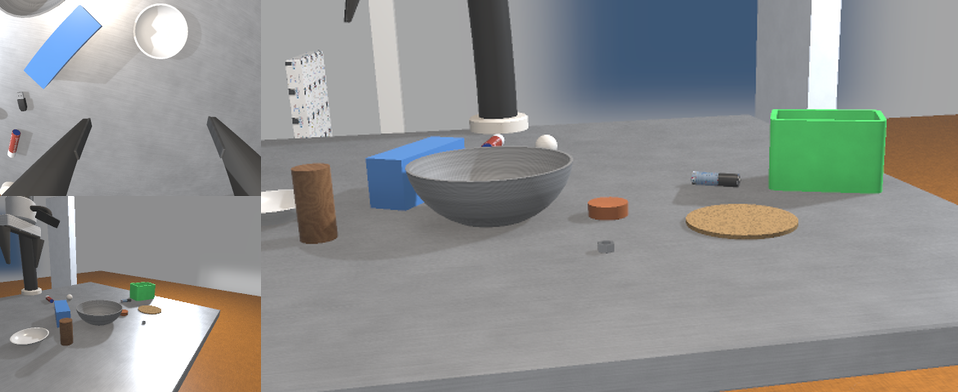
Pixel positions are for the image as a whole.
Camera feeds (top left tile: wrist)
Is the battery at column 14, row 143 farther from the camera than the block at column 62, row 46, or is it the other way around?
battery
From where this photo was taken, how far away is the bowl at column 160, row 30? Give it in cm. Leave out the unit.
28.1
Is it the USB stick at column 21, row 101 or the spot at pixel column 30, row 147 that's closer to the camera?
USB stick at column 21, row 101
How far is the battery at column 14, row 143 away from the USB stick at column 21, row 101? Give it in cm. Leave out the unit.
9.1
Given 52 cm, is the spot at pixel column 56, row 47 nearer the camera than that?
yes
